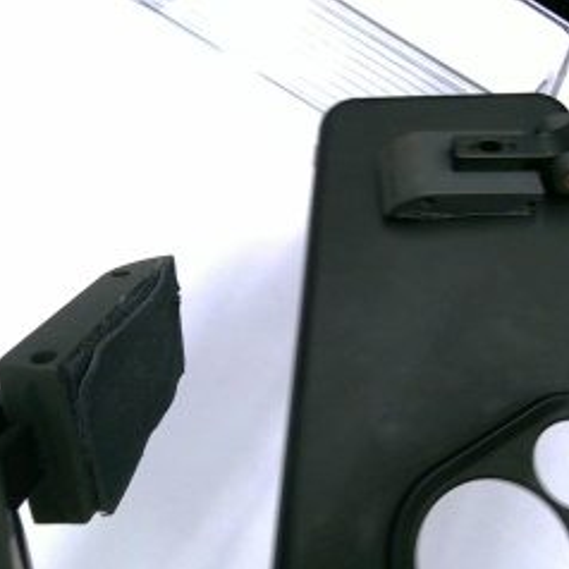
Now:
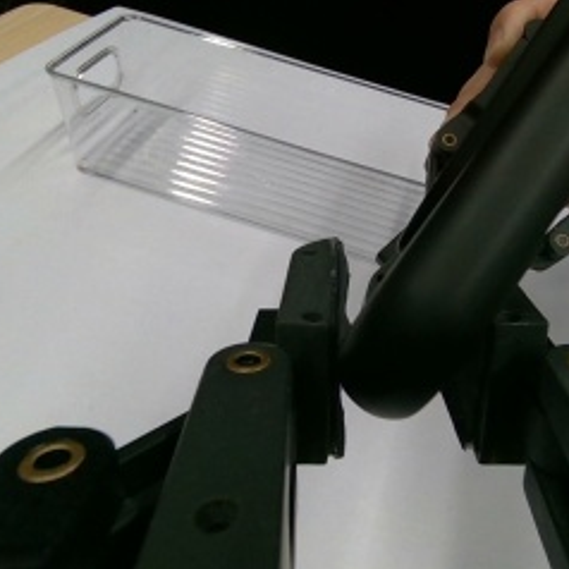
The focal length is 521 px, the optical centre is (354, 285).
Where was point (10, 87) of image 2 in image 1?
out of view
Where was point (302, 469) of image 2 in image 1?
hidden
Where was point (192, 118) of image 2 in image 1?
out of view
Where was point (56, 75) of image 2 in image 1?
out of view
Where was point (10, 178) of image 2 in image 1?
out of view
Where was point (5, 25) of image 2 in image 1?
out of view
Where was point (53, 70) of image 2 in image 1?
out of view
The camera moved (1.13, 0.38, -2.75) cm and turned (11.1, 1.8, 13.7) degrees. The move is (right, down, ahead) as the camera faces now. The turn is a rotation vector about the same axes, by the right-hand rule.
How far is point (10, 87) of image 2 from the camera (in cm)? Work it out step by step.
Match in image 1: out of view, so can't triangulate
Depth by eye ≈ 40.7 cm
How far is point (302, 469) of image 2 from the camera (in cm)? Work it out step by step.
Match in image 1: hidden, so can't triangulate
Depth by eye ≈ 25.4 cm
